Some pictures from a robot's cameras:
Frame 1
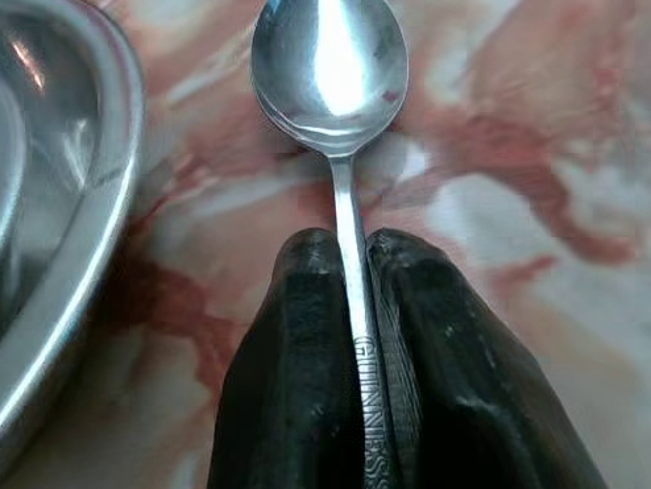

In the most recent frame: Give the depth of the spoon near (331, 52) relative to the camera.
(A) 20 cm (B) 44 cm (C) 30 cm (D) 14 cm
D
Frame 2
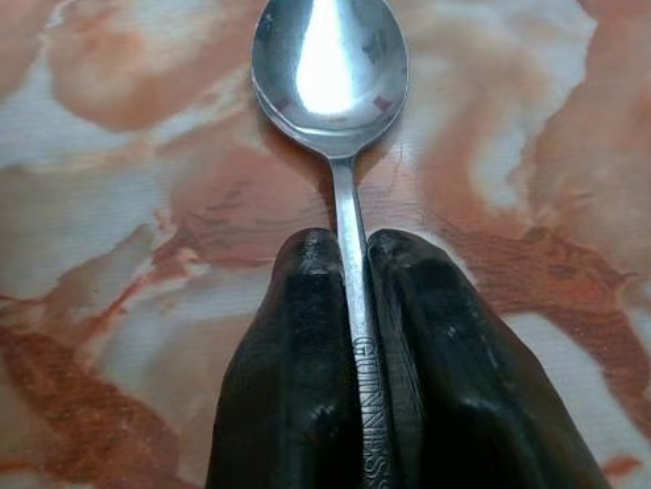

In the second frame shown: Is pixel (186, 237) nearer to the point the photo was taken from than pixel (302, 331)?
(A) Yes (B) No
B
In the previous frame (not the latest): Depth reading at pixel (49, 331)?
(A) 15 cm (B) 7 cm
B
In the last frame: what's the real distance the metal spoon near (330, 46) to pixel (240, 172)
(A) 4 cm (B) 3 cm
A
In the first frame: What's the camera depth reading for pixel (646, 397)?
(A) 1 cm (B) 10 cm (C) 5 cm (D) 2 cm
B
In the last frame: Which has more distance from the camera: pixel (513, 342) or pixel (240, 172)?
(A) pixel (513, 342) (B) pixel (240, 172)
B
